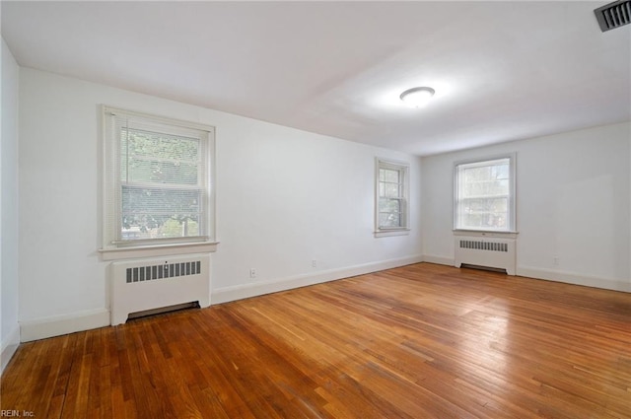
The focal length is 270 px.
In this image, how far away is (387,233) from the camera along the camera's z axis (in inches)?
232

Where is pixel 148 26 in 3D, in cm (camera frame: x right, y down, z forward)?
(-123, -135, 201)

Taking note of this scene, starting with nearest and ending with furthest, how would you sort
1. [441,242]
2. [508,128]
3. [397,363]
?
1. [397,363]
2. [508,128]
3. [441,242]

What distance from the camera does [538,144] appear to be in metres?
4.99

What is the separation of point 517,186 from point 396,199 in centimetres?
226

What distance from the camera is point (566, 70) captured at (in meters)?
2.60

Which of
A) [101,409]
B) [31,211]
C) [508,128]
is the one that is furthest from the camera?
[508,128]

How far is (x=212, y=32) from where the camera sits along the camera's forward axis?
2.08 meters

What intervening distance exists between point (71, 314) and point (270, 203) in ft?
8.34

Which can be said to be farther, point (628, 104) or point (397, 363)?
point (628, 104)

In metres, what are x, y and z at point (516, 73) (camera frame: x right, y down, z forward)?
(1.95, -1.32, 2.66)

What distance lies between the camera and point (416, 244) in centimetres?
661

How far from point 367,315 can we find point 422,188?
4451mm

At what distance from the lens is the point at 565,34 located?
2.08m

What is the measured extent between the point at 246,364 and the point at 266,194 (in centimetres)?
244

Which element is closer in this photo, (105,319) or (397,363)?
(397,363)

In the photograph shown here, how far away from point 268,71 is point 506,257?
214 inches

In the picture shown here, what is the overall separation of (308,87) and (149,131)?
194 centimetres

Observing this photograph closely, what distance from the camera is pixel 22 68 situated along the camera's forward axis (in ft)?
8.43

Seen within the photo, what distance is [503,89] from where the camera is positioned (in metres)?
3.00

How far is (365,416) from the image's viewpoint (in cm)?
161

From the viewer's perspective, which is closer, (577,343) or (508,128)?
(577,343)

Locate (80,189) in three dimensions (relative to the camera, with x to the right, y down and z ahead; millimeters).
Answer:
(-2424, -203, 2820)
